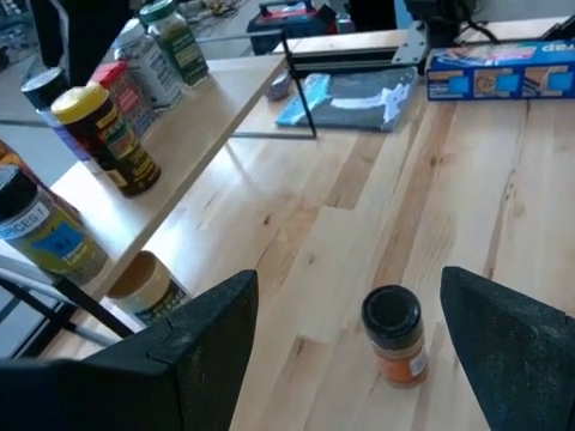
### Find the depth of the surface at (x=267, y=59).
54.2 cm.

### Based on this photo, what's the distance between the surface at (x=176, y=159) and the surface at (x=295, y=366)?
25.4 cm.

### What's the range from the camera to the surface at (x=436, y=295)?
39.1 cm.

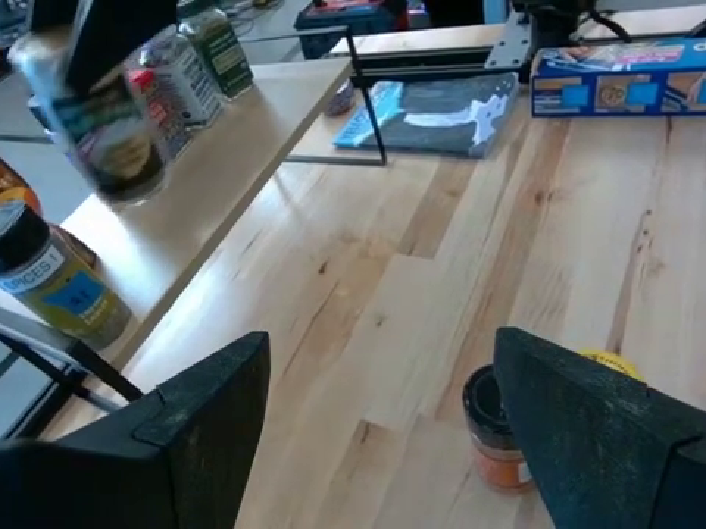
### Find the depth of the surface at (x=36, y=232).
26.8 cm.

### Based on this photo, what's the distance between the surface at (x=214, y=393) and the surface at (x=193, y=113)?
46.8 cm.

### What's the range from the camera to the surface at (x=605, y=306)?
40.7 cm.

